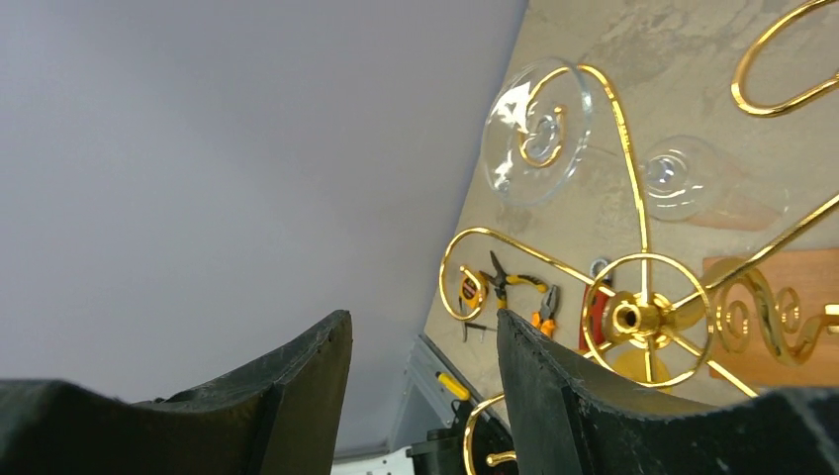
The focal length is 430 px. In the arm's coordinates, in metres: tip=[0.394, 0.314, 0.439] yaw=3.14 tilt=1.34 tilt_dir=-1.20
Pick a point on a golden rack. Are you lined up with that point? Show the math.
Golden rack: pixel (642, 319)
Spot straight below the gripper: (834, 356)
Gap right in the picture ≈ 0.027 m (measured in the arm's xy plane; from this camera angle, the point appears left of the landing spot)
Gap up in the picture ≈ 0.003 m
Picture right, in the arm's axes = (cos(yaw), sin(yaw)) = (cos(3.14), sin(3.14)) = (-1.000, 0.002)
Picture up, in the arm's axes = (-sin(yaw), cos(yaw)) = (-0.002, -1.000)
Move = gap right × picture right + gap up × picture up = 0.027 × (-1.000, 0.002) + 0.003 × (-0.002, -1.000) = (-0.027, -0.003) m
Target = tip + move = (0.394, 0.314) + (-0.027, -0.003) = (0.367, 0.311) m
Length of the move = √((-0.027)² + (-0.003)²) = 0.027 m
Lined up (within 0.02 m)? 0.027 ≥ 0.02, so no
